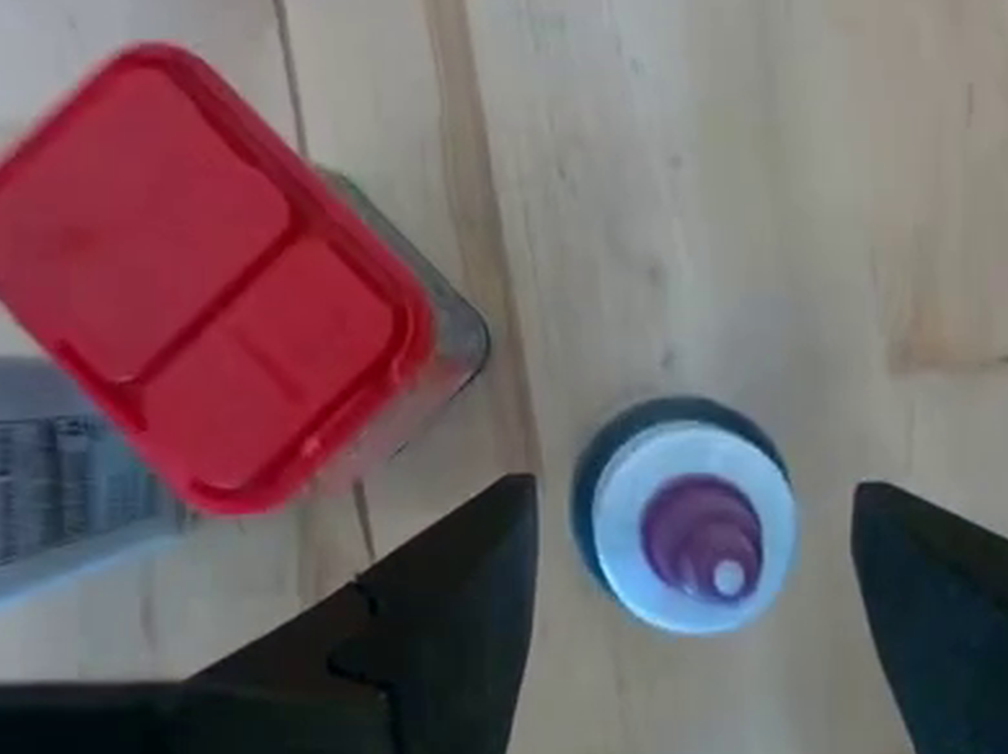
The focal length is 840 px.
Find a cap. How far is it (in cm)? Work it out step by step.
Position in the image: (164, 244)
Endpoints: (44, 120), (349, 440)
Size in pixels = sqrt((349 - 44)**2 + (440 - 120)**2) = 442 px
Actual size ~ 6.5 cm
Distance from the camera = focal length * actual size / size in pixels = 840 * 6.5 / 442 = 12.4 cm
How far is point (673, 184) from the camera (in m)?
0.206
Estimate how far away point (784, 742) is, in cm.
20.5
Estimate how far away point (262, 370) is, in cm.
12.2
